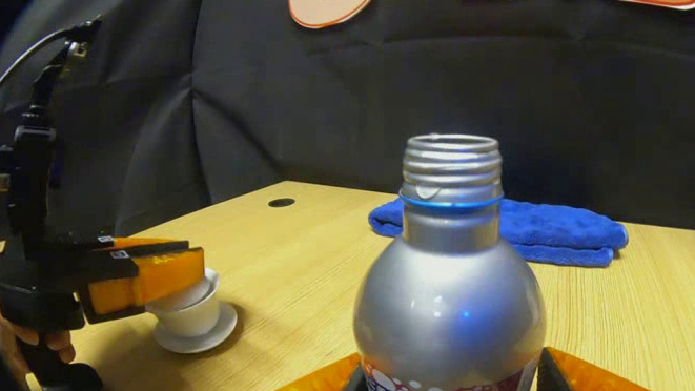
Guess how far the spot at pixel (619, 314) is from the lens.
0.210 m
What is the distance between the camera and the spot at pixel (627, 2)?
0.238 m
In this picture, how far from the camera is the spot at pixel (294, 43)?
0.628 m
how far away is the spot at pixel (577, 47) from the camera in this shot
0.314 m
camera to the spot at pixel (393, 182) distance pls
0.616 m
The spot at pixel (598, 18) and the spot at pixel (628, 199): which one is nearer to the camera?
the spot at pixel (598, 18)
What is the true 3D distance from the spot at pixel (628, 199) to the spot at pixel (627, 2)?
0.324 m
